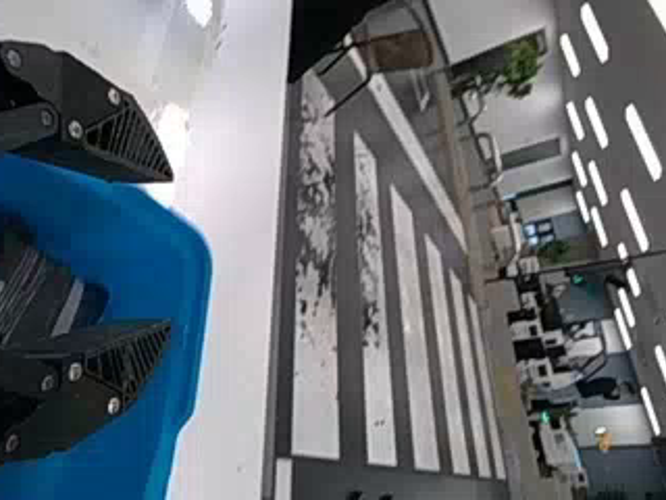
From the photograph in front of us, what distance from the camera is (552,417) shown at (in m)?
6.774

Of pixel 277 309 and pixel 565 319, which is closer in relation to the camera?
pixel 277 309

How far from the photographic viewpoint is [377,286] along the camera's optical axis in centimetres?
301.6

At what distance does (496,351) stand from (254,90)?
6.358 meters

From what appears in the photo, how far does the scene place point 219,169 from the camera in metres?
0.470

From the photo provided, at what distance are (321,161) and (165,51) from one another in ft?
7.426

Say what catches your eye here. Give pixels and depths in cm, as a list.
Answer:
- black package [28,296]: 24.9 cm
- blue bin [182,271]: 29.4 cm

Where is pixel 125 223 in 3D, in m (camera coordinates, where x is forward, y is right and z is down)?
(0.271, -0.127, -0.016)

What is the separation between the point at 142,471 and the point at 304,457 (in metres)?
1.726

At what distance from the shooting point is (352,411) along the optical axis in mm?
2273

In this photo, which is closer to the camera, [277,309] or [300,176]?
[277,309]

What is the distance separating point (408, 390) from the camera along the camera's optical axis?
10.077 feet

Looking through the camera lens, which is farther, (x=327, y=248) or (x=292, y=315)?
(x=327, y=248)

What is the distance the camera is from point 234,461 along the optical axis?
0.387 metres

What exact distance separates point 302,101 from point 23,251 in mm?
2552

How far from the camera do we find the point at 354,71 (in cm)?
376.4

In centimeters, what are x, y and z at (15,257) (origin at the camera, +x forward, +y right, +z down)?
(24.8, -18.0, 0.4)

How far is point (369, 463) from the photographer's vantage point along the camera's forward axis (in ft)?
7.534
